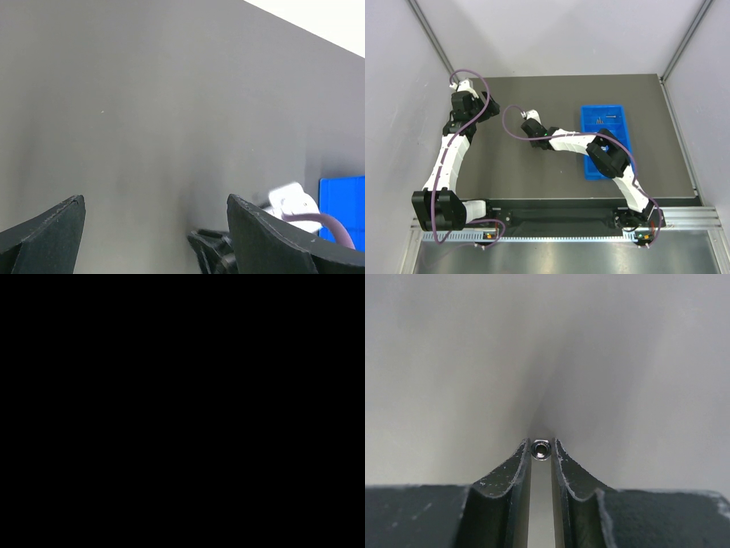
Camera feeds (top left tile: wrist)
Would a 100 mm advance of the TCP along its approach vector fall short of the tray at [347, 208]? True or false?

true

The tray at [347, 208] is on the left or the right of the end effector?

Right, no doubt.

